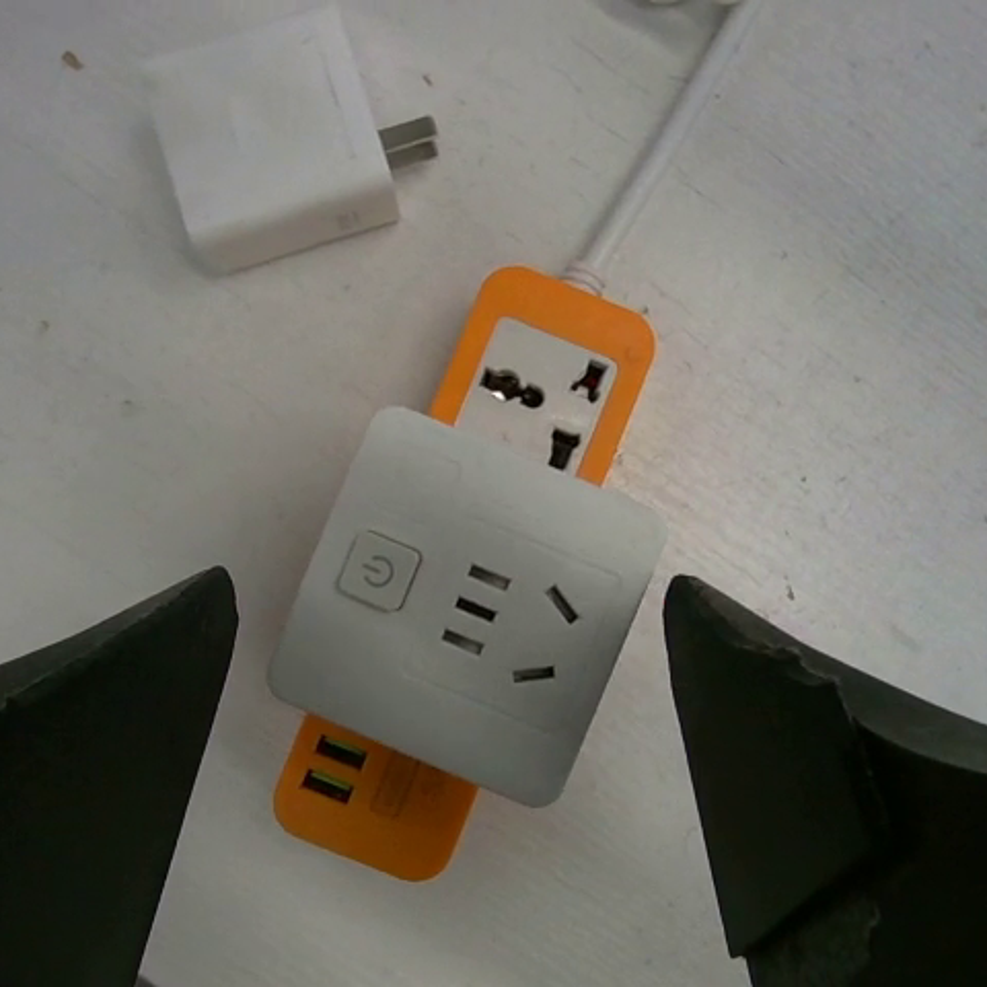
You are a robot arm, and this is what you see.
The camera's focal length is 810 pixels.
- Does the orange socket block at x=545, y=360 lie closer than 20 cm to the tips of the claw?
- Yes.
